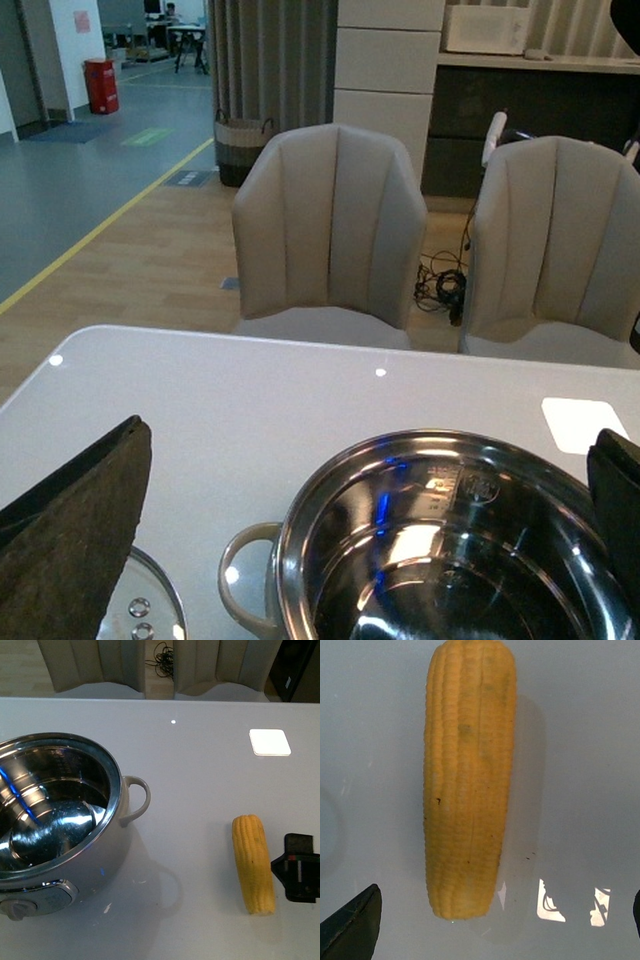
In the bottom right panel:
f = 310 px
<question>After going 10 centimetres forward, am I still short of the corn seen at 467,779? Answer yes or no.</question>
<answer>no</answer>
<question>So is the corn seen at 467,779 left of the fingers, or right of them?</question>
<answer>left</answer>
